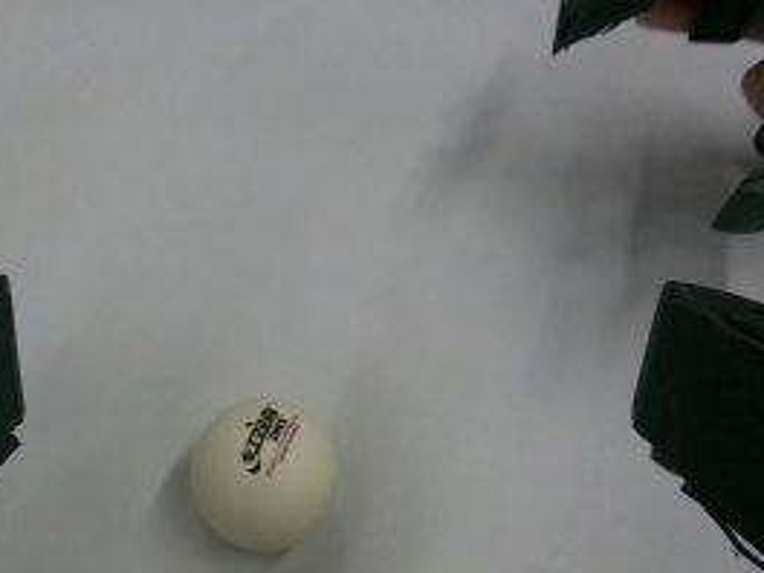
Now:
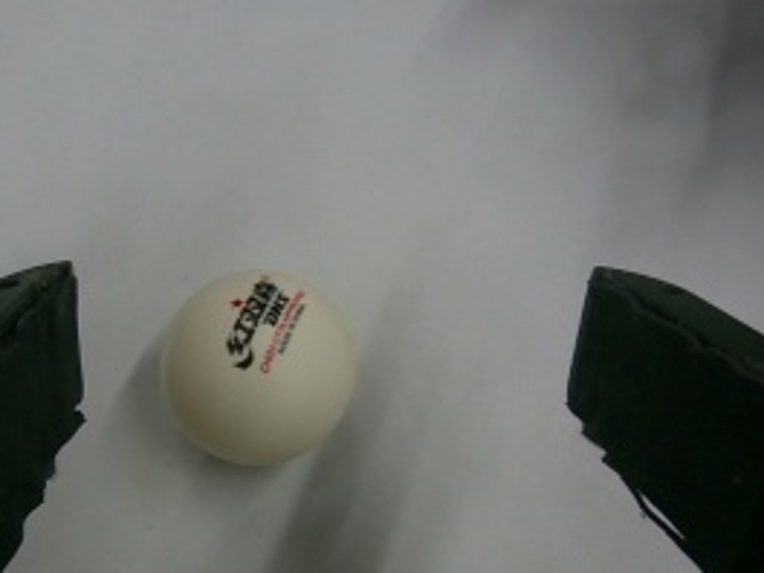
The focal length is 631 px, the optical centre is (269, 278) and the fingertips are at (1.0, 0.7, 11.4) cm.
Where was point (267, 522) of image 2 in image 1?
out of view
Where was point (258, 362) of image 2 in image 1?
[264, 468]
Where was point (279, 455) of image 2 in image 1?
[280, 541]
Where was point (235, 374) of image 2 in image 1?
[247, 478]
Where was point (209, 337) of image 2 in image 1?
[228, 449]
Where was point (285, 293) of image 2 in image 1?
[284, 416]
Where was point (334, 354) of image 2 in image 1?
[323, 463]
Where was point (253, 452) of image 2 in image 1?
[259, 538]
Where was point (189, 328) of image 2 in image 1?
[212, 443]
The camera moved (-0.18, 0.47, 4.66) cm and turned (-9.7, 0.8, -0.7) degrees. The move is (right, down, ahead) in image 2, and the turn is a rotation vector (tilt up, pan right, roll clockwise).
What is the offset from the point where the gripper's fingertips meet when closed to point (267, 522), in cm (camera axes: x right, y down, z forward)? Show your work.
In image 1: out of view, so can't triangulate
Depth by eye ≈ 13.7 cm
Right of the camera = (x - centre x) · depth / focal length = (267 - 269) · 13.7 / 631 = 0.0 cm
Down from the camera = (y - centre y) · depth / focal length = (522 - 278) · 13.7 / 631 = 5.3 cm
From the fingertips = (right, down, depth) - fingertips = (0.0, 5.3, 13.7) - (1.0, 0.7, 11.4) = (-1.0, 4.6, 2.3) cm
Would closing now pinch that exact spot? no
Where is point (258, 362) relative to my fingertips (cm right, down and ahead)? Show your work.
In image 1: (264, 468)
Lens distortion: small
Without the rotation = (264, 468) rotated by (9.7, -0.8, 0.7) degrees = (254, 356)
Shift in y = 356 - 362 = -6 px, too small to triangulate
Depth by eye ≈ 11.4 cm
Right of the camera = (x - centre x) · depth / focal length = (258 - 269) · 11.4 / 631 = -0.2 cm
Down from the camera = (y - centre y) · depth / focal length = (362 - 278) · 11.4 / 631 = 1.5 cm
From the fingertips = (right, down, depth) - fingertips = (-0.2, 1.5, 11.4) - (1.0, 0.7, 11.4) = (-1.2, 0.8, 0.0) cm
Would closing now pinch that exact spot? yes
